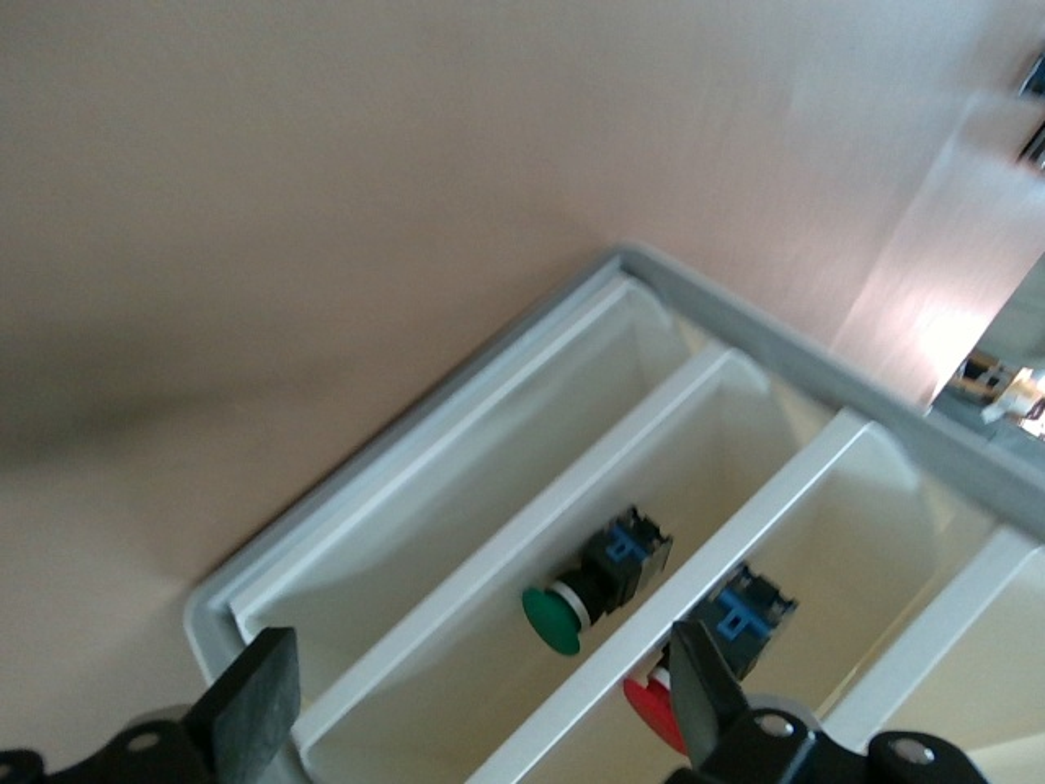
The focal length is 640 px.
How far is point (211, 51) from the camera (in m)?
0.175
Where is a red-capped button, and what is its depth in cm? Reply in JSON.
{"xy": [652, 706], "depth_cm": 25.3}
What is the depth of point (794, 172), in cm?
40.7
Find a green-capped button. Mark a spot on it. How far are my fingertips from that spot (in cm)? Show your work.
Where the fingertips would meet: pixel (487, 638), depth ≈ 16.4 cm
Green-capped button: pixel (565, 616), depth ≈ 30.1 cm
Ahead = object depth - fingertip depth = 30.1 - 16.4 = 13.7 cm
Right of the fingertips ≈ 2.9 cm
Down from the fingertips ≈ 4.1 cm
Total distance = sqrt(ahead^2 + right^2 + down^2) = sqrt(13.7^2 + 2.9^2 + 4.1^2) = 14.6 cm
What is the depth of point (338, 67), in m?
0.199
